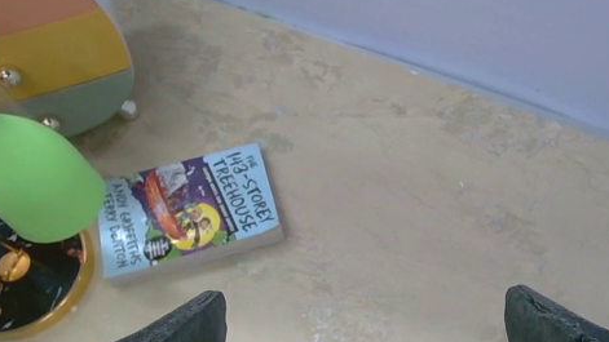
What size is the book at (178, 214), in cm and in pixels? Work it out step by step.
True size: about 19.8 cm
Endpoints: (100, 234), (272, 192)
Apparent size = sqrt((272 - 100)^2 + (234 - 192)^2) = 177 px
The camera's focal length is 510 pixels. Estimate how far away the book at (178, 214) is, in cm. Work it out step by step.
Depth = focal length * true size / apparent size = 510 * 19.8 / 177 = 57.1 cm
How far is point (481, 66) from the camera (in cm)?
68.7
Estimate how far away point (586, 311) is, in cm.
56.3
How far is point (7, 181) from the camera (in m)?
0.37
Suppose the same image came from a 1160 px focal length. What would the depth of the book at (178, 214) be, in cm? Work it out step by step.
Depth = focal length * true size / apparent size = 1160 * 19.8 / 177 = 129.8 cm
